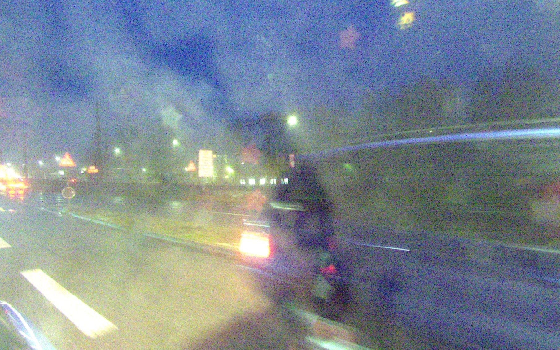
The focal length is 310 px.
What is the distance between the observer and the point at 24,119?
15.9m

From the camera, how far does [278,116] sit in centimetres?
5715

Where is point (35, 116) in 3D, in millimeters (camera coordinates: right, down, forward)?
(-13025, -3035, 16140)

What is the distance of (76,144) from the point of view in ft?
57.4

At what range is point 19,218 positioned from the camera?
42.7 ft

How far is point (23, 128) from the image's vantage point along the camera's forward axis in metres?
15.9

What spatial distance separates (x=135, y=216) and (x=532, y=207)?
42.7 feet

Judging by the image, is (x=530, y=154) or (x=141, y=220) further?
(x=141, y=220)

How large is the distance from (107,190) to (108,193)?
15.5 ft

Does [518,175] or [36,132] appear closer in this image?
[518,175]

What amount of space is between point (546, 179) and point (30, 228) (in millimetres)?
13088

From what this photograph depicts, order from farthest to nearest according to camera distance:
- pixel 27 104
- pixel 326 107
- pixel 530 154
pixel 27 104 → pixel 326 107 → pixel 530 154

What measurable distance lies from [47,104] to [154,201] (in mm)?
9827

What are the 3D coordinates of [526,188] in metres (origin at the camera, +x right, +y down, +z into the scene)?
(1.11, 0.06, 1.42)

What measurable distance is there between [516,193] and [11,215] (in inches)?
753

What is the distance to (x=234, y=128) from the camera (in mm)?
69798

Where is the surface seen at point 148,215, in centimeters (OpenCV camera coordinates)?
(-592, 175, 1372)

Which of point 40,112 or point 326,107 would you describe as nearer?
point 326,107

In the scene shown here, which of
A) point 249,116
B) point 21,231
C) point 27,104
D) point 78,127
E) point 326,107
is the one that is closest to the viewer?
point 326,107

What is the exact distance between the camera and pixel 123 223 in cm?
1011

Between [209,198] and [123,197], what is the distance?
1144 centimetres

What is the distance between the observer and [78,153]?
1740 centimetres

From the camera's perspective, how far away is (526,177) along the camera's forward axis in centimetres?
147
